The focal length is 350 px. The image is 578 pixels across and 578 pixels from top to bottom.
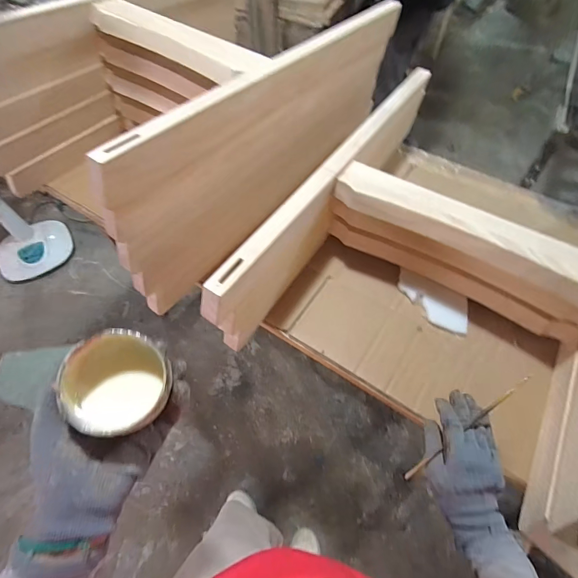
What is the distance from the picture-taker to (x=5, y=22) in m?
0.643

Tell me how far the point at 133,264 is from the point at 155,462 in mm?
1008

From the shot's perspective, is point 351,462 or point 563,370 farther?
point 351,462

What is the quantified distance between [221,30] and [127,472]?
45.29 inches

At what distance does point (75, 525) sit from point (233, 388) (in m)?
1.150

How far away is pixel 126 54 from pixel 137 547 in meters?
1.374

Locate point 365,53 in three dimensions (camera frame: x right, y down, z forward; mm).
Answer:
(162, -503, 745)

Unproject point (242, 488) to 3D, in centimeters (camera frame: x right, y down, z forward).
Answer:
(-16.1, 68.6, 120.1)

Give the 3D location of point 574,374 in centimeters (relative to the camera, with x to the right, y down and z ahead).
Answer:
(41.7, 12.4, 51.0)

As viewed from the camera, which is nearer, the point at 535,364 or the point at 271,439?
the point at 535,364

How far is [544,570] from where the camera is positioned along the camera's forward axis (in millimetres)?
1080

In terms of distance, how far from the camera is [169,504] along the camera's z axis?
118.1cm

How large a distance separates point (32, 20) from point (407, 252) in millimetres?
843

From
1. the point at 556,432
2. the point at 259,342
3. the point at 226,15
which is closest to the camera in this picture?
the point at 556,432

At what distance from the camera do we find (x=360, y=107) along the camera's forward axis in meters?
0.882

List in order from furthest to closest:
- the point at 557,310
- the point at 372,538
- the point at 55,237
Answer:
the point at 55,237 → the point at 372,538 → the point at 557,310

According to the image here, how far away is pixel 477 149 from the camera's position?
2022 millimetres

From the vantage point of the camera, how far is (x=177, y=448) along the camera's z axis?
127.7cm

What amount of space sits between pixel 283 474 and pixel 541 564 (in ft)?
2.757

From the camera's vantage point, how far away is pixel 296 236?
1.877ft

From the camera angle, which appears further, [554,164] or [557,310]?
[554,164]

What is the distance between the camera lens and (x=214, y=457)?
4.130 ft

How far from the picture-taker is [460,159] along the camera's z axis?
2.073m
